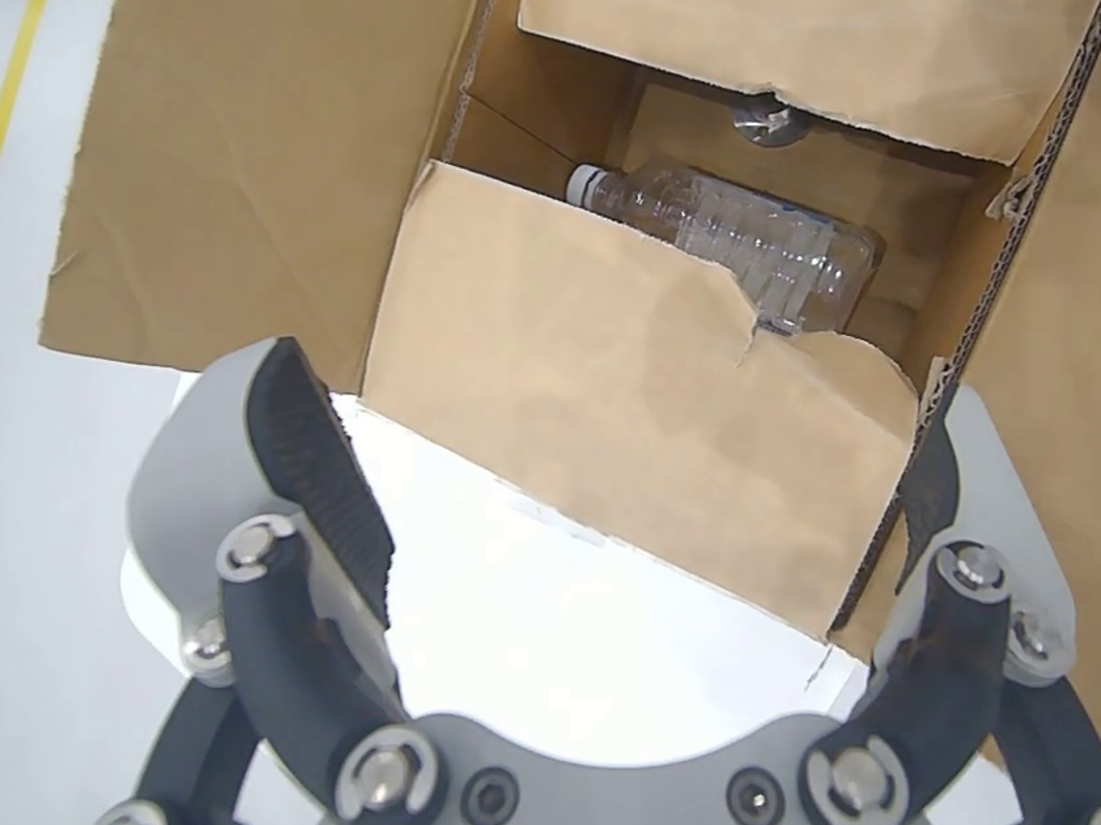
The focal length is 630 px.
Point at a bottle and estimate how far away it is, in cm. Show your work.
Location: (802, 264)
Opposite edges: (567, 190), (861, 293)
Apparent size = √((861 - 567)² + (293 - 190)²) = 312 px
Physical size ≈ 19.1 cm
Distance = focal length × physical size / apparent size = 630 × 19.1 / 312 = 38.6 cm
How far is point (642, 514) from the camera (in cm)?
27.8
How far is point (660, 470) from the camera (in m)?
0.272
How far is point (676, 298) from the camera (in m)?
0.262
